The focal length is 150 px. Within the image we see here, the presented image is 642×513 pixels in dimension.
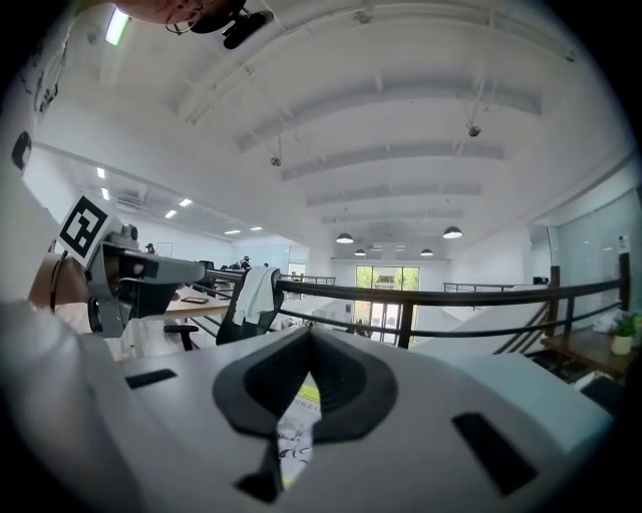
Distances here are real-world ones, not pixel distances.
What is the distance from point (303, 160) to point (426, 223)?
4.94 m

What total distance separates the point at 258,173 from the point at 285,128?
4.750 ft

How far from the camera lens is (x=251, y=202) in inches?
132.03

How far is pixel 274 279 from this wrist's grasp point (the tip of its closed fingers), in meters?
0.95

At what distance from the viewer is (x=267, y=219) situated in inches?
152.22

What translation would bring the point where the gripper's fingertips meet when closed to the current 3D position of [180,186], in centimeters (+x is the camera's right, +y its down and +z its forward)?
(-224.5, -121.8, 178.9)

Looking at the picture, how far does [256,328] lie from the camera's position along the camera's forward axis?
2.900 ft

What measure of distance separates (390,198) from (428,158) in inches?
67.68

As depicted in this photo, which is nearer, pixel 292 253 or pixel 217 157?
pixel 217 157

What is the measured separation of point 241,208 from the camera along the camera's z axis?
3.13 meters

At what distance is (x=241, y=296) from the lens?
3.385 feet

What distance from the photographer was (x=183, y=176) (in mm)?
1906

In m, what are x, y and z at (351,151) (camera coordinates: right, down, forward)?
(0.831, -2.383, 2.994)

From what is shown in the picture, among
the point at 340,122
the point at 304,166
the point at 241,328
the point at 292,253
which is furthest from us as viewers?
the point at 292,253

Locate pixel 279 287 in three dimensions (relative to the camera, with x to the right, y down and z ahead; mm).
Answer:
(-248, 214, 1029)

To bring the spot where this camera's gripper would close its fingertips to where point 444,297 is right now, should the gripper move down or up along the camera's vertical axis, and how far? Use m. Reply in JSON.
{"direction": "down", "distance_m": 0.166}

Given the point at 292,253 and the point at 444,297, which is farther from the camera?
the point at 292,253

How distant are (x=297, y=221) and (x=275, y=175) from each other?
5.503 feet

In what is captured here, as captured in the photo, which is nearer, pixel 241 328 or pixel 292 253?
pixel 241 328

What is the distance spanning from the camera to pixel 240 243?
607.9 cm

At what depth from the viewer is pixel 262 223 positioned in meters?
3.71

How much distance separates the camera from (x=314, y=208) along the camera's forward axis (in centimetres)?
541.9

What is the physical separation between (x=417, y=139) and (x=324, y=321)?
3765mm

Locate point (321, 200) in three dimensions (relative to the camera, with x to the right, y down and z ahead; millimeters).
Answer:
(216, -1863, 4890)

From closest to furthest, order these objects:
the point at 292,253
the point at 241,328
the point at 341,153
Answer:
the point at 241,328, the point at 341,153, the point at 292,253

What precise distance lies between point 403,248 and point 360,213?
256.2 cm

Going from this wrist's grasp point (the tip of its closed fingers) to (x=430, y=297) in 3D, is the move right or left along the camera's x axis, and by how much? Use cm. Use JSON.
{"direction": "right", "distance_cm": 63.2}
